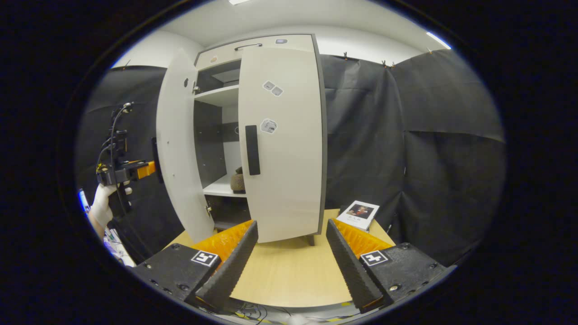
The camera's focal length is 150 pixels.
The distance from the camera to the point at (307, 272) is 409 millimetres.
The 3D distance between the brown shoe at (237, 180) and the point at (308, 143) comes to 306 millimetres.
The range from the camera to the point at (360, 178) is 1027 millimetres.
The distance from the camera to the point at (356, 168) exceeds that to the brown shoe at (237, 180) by 494 millimetres.
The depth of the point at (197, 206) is 470 millimetres.
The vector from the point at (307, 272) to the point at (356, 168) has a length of 873 millimetres.
